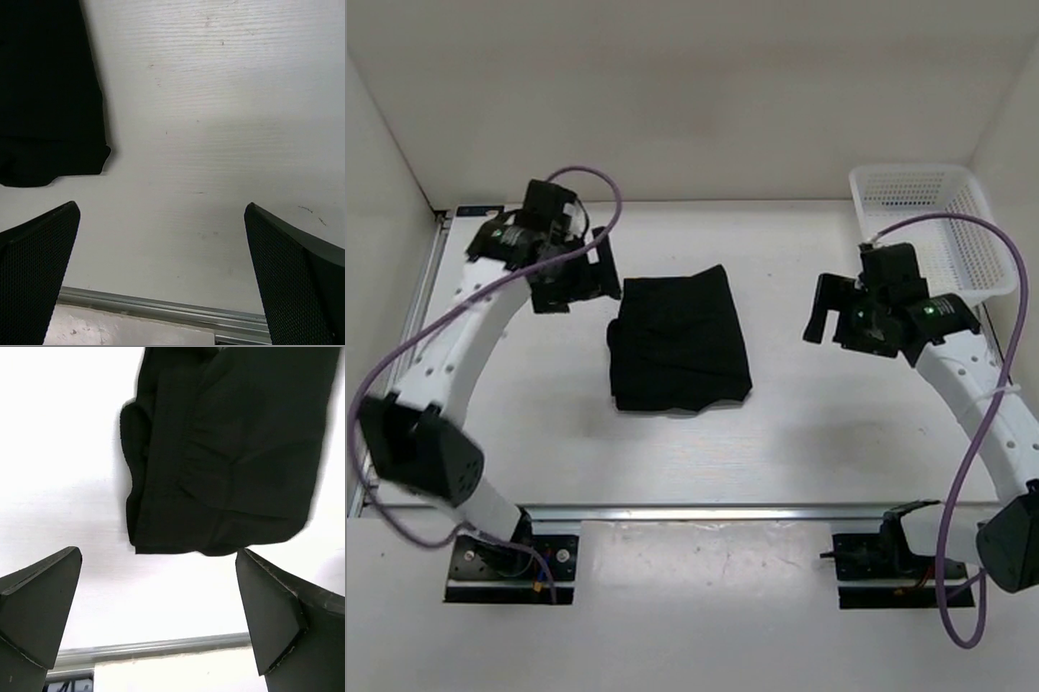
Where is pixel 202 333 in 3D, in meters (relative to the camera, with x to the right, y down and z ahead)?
(0.041, 0.214, 0.367)

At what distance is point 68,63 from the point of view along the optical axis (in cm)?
30.3

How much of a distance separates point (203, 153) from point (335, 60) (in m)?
0.151

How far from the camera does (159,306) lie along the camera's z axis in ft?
1.250

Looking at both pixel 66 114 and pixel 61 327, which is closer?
pixel 66 114

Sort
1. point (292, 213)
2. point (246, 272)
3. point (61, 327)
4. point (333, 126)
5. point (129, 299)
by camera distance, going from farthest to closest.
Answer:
1. point (61, 327)
2. point (129, 299)
3. point (246, 272)
4. point (292, 213)
5. point (333, 126)

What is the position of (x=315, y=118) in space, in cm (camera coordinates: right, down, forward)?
(13.9, -5.3, 27.3)

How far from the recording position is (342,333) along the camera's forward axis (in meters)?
0.068

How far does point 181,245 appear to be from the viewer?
34.7 centimetres

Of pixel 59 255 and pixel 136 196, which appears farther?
pixel 136 196

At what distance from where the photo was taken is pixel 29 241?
0.098 metres

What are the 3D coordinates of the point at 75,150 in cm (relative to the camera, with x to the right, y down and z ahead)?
(-11.4, -2.6, 33.0)

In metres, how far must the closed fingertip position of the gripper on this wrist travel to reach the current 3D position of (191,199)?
0.182

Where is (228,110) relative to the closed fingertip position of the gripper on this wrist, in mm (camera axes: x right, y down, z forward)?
(65, -83, 143)

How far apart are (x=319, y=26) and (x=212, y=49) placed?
3.85 inches

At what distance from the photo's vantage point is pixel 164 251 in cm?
35.6

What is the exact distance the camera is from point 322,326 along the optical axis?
0.073 m

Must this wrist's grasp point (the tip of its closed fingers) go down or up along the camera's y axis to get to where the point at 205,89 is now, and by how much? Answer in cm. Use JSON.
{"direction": "up", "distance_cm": 10.5}

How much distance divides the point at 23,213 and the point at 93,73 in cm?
22.9

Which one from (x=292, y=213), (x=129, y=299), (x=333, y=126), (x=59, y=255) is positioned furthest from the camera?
(x=129, y=299)

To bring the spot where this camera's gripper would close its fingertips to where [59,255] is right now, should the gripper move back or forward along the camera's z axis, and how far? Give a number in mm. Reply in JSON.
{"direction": "back", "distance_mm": 25}

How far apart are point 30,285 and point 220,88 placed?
249mm

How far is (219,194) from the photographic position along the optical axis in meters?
0.318

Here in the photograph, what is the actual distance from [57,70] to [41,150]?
9.2 cm

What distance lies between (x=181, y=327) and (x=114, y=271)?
0.386 ft

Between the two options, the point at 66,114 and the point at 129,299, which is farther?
the point at 129,299

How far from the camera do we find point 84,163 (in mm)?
333
